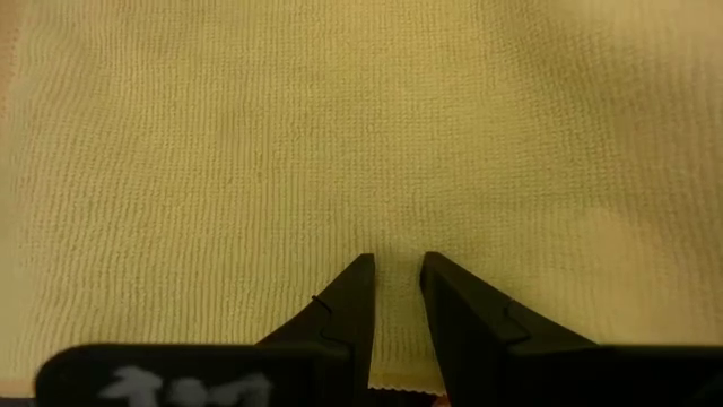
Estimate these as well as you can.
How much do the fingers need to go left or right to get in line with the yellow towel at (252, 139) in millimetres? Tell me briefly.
Close to 47 millimetres to the left.
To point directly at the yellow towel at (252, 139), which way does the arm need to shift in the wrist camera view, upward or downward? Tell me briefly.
Up, as the camera sees it.
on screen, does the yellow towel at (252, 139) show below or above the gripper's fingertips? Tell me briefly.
In the image, the yellow towel at (252, 139) is above the gripper's fingertips.
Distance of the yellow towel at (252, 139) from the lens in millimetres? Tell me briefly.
The yellow towel at (252, 139) sits about 119 millimetres away.
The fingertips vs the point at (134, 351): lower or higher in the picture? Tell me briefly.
The fingertips are higher in the picture.
